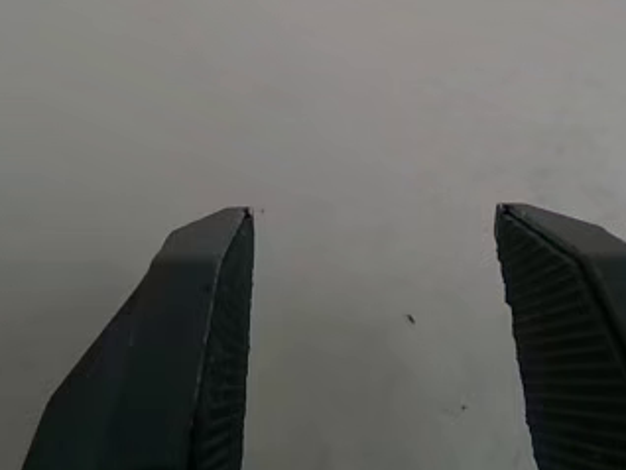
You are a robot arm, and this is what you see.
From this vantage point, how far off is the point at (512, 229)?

The scene depth at the point at (512, 229) is 9.7 cm.

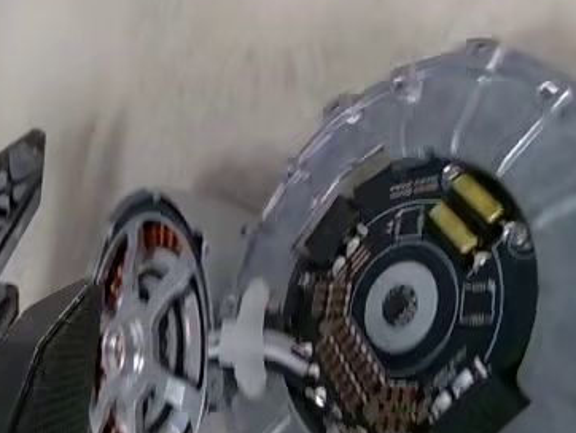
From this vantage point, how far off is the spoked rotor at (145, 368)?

The scene depth at the spoked rotor at (145, 368) is 14.9 cm.

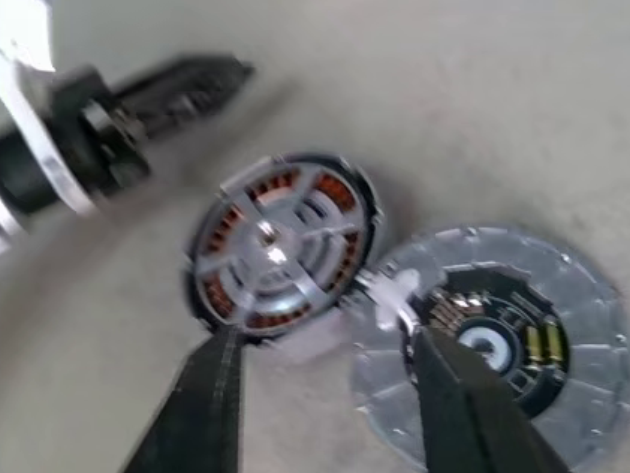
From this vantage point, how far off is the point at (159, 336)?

The scene depth at the point at (159, 336) is 28.8 cm.

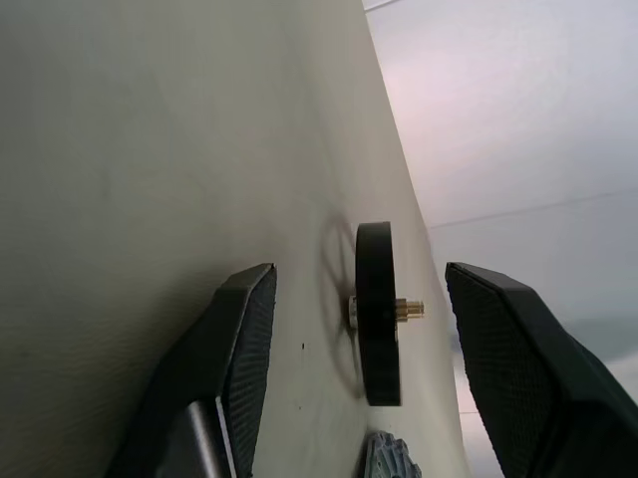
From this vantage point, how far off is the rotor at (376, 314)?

The scene depth at the rotor at (376, 314) is 15.3 cm.

